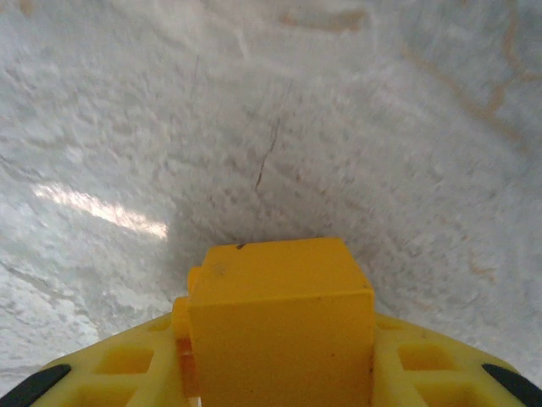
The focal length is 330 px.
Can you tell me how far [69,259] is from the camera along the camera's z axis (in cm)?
10.2

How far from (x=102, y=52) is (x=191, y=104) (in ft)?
0.087

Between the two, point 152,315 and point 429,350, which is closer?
point 429,350

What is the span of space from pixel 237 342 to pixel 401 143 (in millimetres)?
69

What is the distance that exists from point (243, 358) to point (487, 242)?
0.274 feet

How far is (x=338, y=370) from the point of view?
7.2 centimetres

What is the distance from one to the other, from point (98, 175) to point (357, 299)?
0.258 feet

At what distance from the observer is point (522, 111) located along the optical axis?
9.3 centimetres

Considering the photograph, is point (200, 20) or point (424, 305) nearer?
point (200, 20)

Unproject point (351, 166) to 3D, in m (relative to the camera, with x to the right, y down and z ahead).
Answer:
(0.023, -0.011, 0.096)

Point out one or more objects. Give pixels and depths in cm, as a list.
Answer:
- yellow lego (279, 314): 6.9 cm

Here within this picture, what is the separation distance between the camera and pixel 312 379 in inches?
2.86

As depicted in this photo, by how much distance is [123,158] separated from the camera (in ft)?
0.310

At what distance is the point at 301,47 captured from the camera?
0.088 metres

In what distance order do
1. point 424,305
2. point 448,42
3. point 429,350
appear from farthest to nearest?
point 424,305 > point 448,42 > point 429,350

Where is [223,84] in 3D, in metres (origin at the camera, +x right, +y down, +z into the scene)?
(-0.013, -0.033, 0.090)

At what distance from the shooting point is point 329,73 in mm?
90

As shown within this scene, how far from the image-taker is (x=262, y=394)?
73 millimetres
